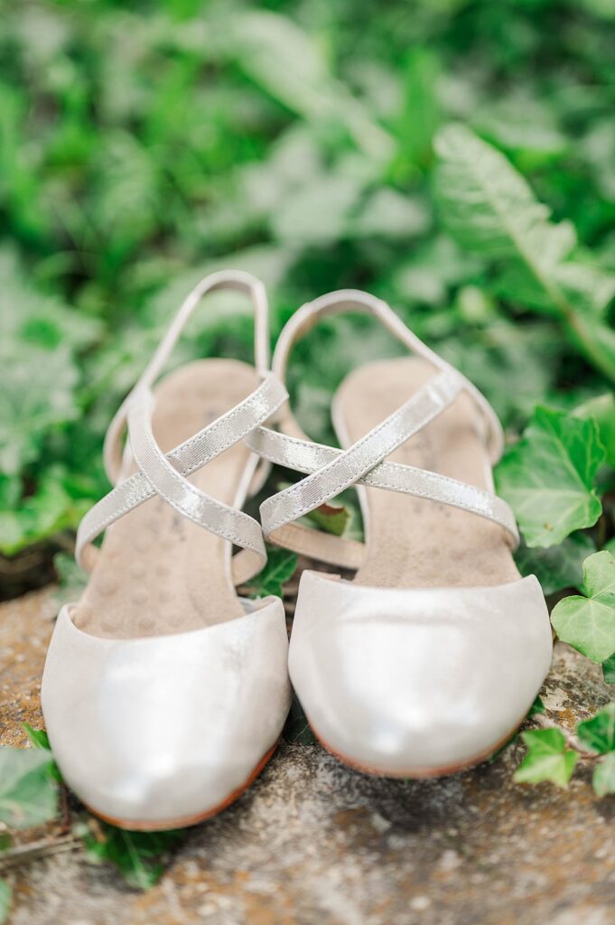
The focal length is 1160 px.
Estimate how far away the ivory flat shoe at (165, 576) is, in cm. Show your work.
Opposite edges: (193, 288), (193, 825)
True size across the view ≈ 18.2 cm
Size in pixels = 825 − 288 = 537 px
Distance = focal length × true size ÷ size in pixels = 1160 × 18.2 ÷ 537 = 39.3 cm
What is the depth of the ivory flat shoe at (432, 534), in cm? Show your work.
Opposite edges: (332, 293), (451, 773)
True size across the view ≈ 16.8 cm
Size in pixels = √((451 − 332)² + (773 − 293)²) = 495 px
Distance = focal length × true size ÷ size in pixels = 1160 × 16.8 ÷ 495 = 39.4 cm
